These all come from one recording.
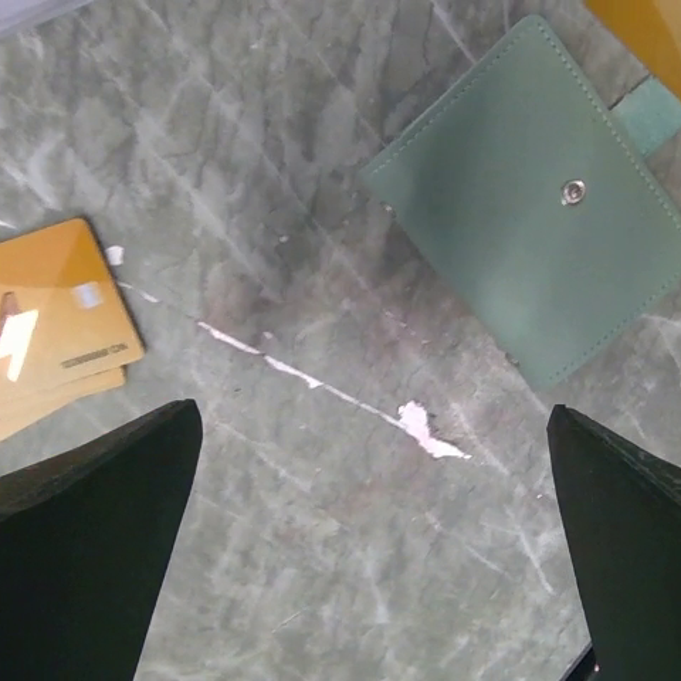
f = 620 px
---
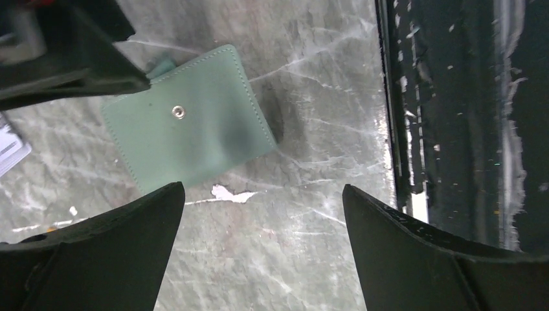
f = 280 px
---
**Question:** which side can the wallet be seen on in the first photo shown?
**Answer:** right

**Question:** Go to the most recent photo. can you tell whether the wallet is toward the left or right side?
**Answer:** left

